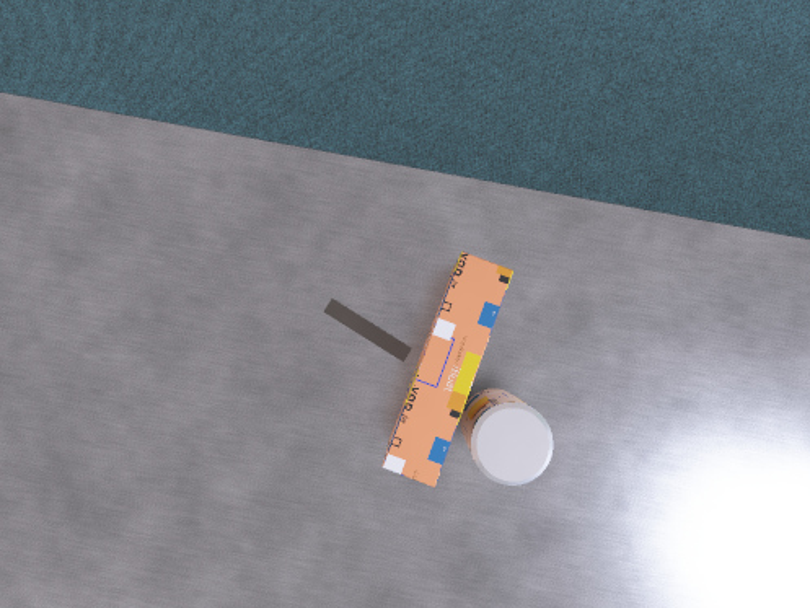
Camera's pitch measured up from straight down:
3 degrees
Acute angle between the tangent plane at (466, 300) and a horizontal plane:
0 degrees
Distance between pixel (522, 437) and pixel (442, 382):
7.7 cm
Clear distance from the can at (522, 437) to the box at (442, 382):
1.3 cm
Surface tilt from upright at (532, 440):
90 degrees
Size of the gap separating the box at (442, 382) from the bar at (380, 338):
1.0 cm
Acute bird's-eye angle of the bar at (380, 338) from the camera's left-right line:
32 degrees
